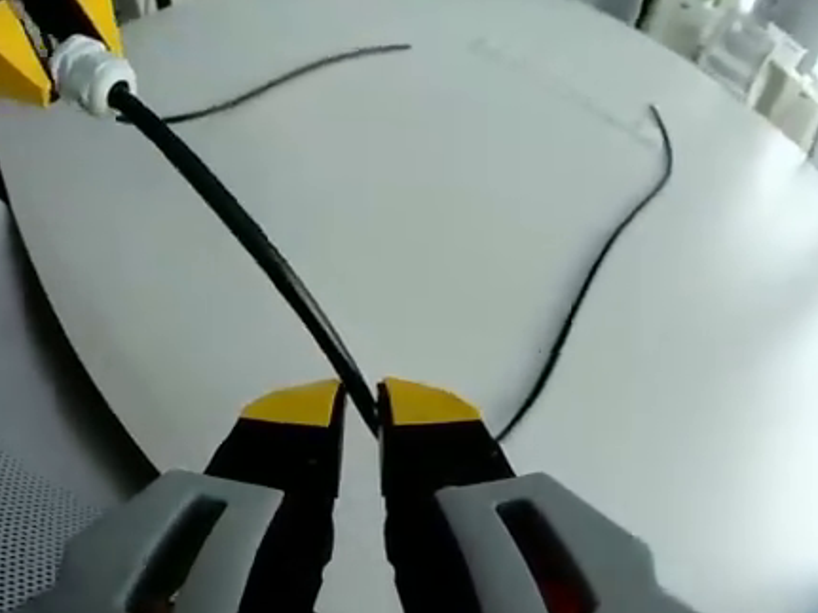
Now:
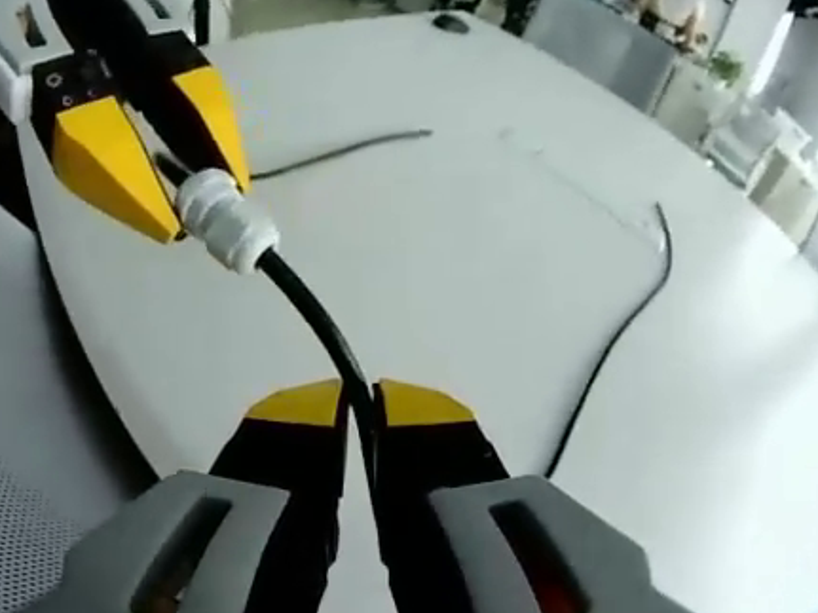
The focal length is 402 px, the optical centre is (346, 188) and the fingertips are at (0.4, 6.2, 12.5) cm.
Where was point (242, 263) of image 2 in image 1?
[95, 99]
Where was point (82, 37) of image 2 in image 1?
out of view
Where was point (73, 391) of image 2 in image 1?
[46, 355]
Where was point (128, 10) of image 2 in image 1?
out of view
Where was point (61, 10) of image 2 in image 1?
out of view
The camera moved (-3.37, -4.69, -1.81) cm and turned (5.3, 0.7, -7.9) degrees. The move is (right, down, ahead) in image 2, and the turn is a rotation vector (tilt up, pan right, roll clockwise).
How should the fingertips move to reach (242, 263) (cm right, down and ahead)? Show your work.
In image 1: (95, 99)
Lens distortion: too large to triangulate
Depth ~ 11.2 cm
Right of the camera ~ -3.0 cm
Down from the camera ~ 2.2 cm
Offset = (right, down, depth) - fingertips = (-3.0, 2.2, 11.2) - (0.4, 6.2, 12.5) = (-3.4, -4.0, -1.3) cm
Would the fingertips close on that exact spot? no
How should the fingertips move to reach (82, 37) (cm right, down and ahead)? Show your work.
In image 1: out of view, so can't triangulate
Depth ~ 13.9 cm
Right of the camera ~ -11.5 cm
Down from the camera ~ -6.6 cm
Offset = (right, down, depth) - fingertips = (-11.5, -6.6, 13.9) - (0.4, 6.2, 12.5) = (-11.9, -12.8, 1.4) cm
Would the fingertips close on that exact spot? no
